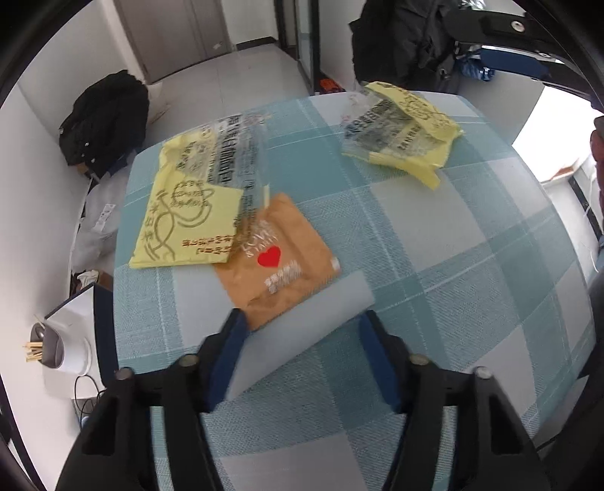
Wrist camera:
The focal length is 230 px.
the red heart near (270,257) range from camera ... 13 cm
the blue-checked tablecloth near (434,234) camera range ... 14 cm
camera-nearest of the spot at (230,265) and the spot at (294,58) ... The spot at (230,265)
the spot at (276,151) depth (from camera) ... 17 cm
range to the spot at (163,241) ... 13 cm
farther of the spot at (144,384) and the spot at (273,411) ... The spot at (273,411)
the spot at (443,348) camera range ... 11 cm
